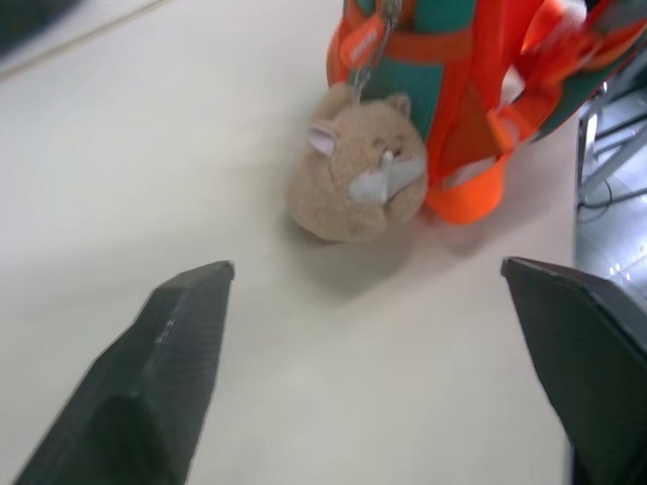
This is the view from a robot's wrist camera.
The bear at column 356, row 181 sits 181 millimeters from the camera.
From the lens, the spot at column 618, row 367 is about 63 millimeters away.
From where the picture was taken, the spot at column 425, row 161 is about 193 millimeters away.
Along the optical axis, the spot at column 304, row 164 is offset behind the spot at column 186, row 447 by 127 millimeters.
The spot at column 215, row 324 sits 89 millimeters from the camera.
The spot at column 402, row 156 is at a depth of 184 millimeters.
